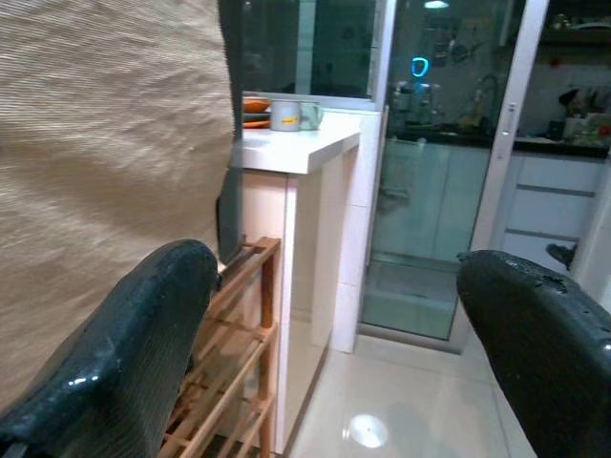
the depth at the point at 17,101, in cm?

23.4

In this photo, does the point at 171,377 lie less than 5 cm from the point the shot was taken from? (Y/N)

N

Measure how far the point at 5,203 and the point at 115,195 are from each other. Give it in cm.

8.6

